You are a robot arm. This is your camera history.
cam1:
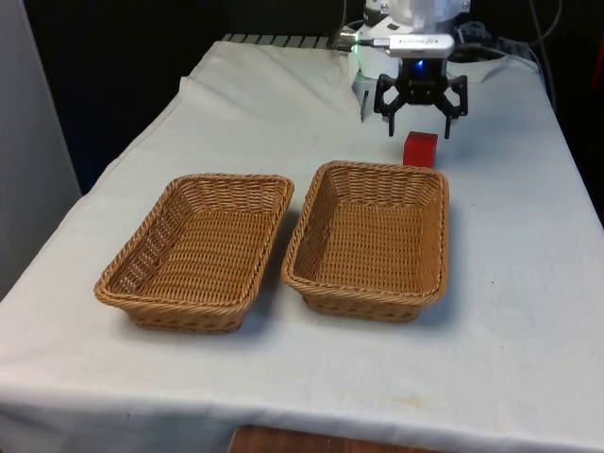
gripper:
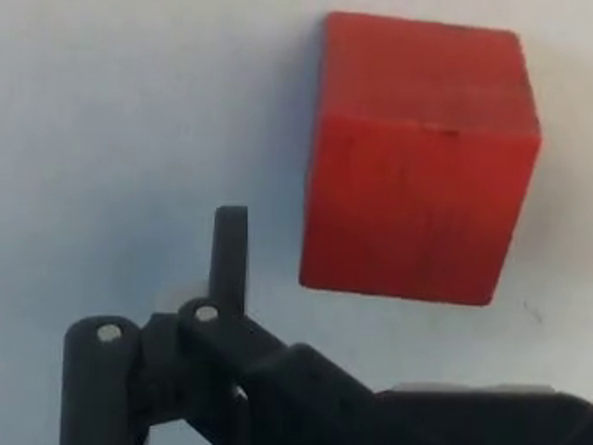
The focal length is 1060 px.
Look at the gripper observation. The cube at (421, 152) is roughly 0.049 m across.
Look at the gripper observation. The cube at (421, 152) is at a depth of 0.235 m.
